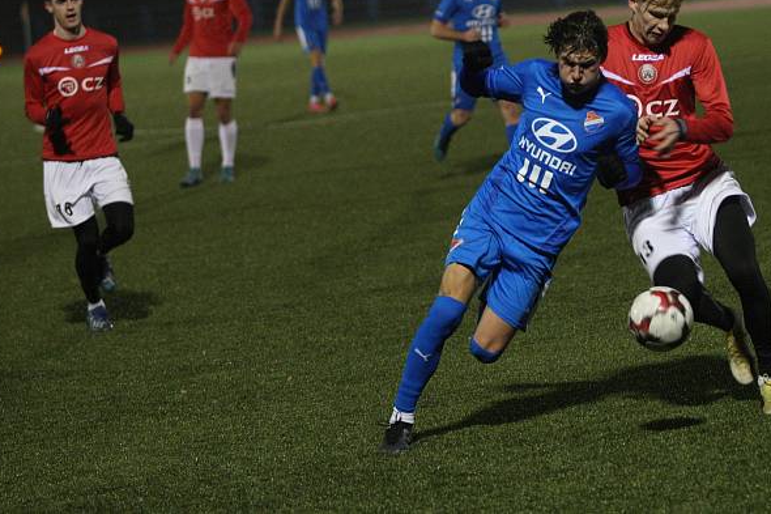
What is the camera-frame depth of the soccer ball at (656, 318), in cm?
1070.3
